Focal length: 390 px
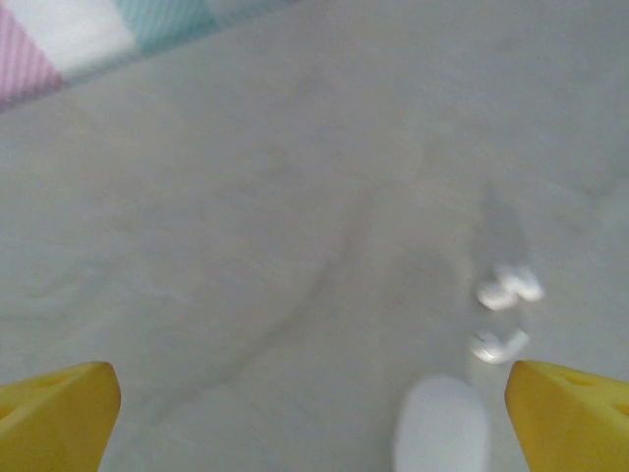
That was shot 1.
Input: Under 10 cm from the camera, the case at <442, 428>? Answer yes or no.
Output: no
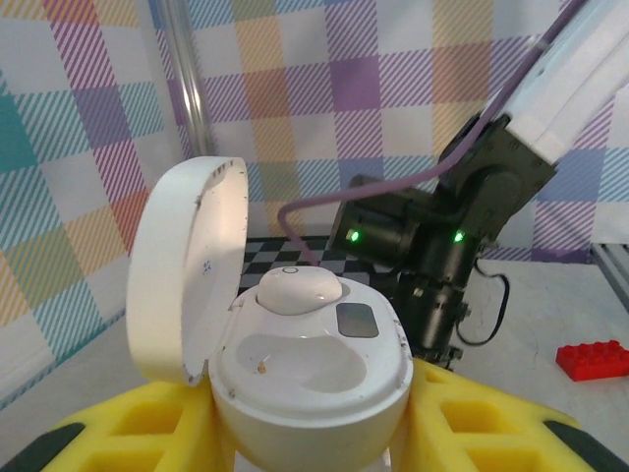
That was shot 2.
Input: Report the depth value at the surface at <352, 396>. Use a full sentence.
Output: The camera's distance to the surface at <352, 396> comes out to 6.0 cm.
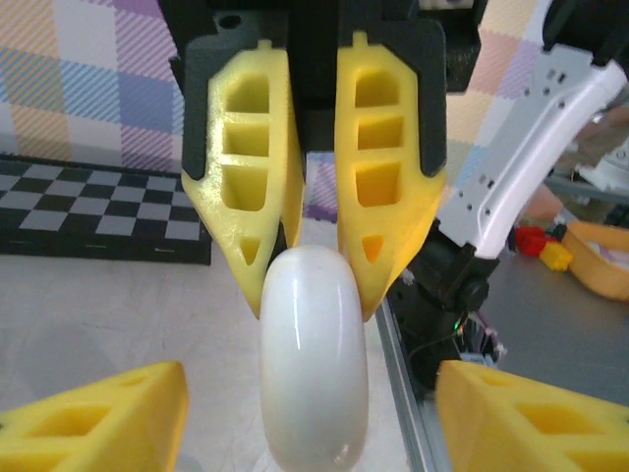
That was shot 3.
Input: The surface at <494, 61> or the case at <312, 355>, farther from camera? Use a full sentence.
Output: Checking the surface at <494, 61> against the case at <312, 355>, the farther from the camera turns out to be the surface at <494, 61>.
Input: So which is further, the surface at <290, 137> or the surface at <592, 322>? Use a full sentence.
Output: Comparing the surface at <290, 137> with the surface at <592, 322>, the object at greater depth is the surface at <592, 322>.
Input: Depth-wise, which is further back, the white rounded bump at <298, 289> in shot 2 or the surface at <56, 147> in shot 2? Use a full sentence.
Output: Of the white rounded bump at <298, 289> in shot 2 and the surface at <56, 147> in shot 2, the camera is farther from the surface at <56, 147> in shot 2.
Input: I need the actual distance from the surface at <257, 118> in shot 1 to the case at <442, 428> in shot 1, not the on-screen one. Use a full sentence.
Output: Taking depth into account, the surface at <257, 118> in shot 1 and the case at <442, 428> in shot 1 are 26.7 cm apart.
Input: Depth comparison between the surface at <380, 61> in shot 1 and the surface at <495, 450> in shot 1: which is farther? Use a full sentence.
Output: Of the surface at <380, 61> in shot 1 and the surface at <495, 450> in shot 1, the one farther from the camera is the surface at <380, 61> in shot 1.
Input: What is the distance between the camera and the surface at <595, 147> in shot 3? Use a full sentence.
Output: In camera coordinates, the surface at <595, 147> in shot 3 has a depth of 107.9 cm.
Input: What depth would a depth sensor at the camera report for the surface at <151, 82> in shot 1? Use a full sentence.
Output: Relative to the camera, the surface at <151, 82> in shot 1 sits at a depth of 37.7 cm.
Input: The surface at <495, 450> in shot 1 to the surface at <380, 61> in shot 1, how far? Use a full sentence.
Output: The distance separating the surface at <495, 450> in shot 1 and the surface at <380, 61> in shot 1 is roughly 31.0 cm.
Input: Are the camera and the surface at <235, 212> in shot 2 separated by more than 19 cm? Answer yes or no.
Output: no
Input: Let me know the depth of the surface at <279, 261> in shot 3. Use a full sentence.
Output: The z-distance from the camera to the surface at <279, 261> in shot 3 is 8.1 cm.
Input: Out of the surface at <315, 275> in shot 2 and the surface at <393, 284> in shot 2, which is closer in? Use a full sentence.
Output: Comparing the surface at <315, 275> in shot 2 and the surface at <393, 284> in shot 2, the smaller distance from the camera belongs to the surface at <315, 275> in shot 2.
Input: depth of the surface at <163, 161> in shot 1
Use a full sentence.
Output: The surface at <163, 161> in shot 1 appears at a camera distance of 32.3 cm.
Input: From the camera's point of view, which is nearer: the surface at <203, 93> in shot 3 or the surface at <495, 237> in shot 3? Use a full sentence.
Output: Between the surface at <203, 93> in shot 3 and the surface at <495, 237> in shot 3, the one closer to the camera is the surface at <203, 93> in shot 3.
